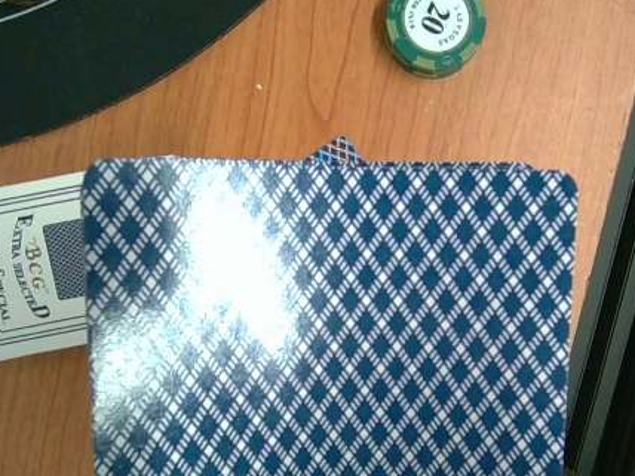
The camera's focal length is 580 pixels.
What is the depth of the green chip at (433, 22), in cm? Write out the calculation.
Actual span ≈ 4.0 cm
Opposite edges: (386, 22), (485, 22)
Apparent span = 485 - 386 = 99 px
Depth = focal length × actual span / apparent span = 580 × 4.0 / 99 = 23.4 cm
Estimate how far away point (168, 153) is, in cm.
23.6
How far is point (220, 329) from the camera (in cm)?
7.2
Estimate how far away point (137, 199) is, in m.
0.068
